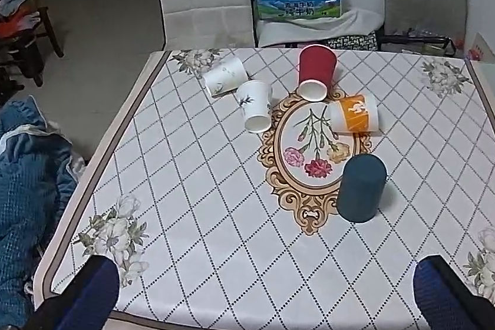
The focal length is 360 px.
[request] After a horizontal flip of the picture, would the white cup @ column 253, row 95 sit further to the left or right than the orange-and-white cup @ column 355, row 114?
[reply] right
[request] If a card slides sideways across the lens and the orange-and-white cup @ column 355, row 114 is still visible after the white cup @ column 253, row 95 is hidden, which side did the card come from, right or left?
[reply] left
